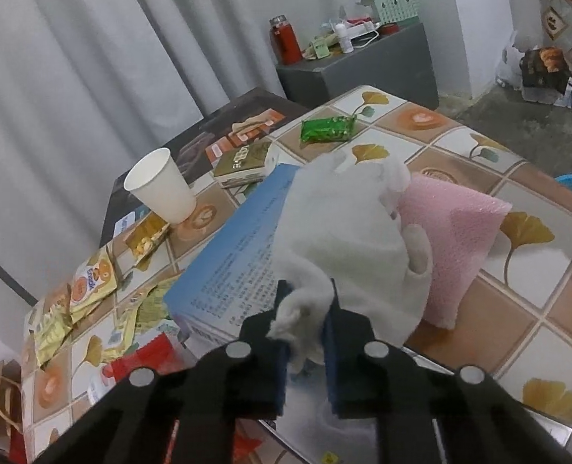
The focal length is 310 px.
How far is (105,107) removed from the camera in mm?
816

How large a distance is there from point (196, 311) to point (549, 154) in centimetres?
114.9

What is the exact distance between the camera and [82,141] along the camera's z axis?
802 millimetres

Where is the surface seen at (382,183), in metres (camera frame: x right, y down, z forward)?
(0.056, -0.028, 0.173)

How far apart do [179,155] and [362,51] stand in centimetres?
66.2

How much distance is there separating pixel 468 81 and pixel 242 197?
1.234 metres

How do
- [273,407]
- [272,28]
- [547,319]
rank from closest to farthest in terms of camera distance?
1. [273,407]
2. [547,319]
3. [272,28]

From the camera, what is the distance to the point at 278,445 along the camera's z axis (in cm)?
16.6

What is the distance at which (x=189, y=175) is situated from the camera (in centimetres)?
62.3

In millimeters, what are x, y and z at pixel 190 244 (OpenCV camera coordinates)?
(-113, 16, 356)

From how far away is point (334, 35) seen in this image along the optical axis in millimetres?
889

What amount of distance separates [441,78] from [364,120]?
110.9 centimetres

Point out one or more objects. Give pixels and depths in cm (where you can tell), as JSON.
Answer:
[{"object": "blue box", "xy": [229, 260], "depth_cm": 15.2}, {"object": "paper cup", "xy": [161, 184], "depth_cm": 34.8}, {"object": "white glove", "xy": [350, 241], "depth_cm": 14.2}, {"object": "pink sheet", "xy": [457, 245]}]

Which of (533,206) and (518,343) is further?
(533,206)

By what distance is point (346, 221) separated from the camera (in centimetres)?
15.0

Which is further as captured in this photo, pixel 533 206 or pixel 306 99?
pixel 306 99

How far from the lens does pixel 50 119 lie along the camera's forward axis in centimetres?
72.0

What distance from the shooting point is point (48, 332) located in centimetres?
32.4
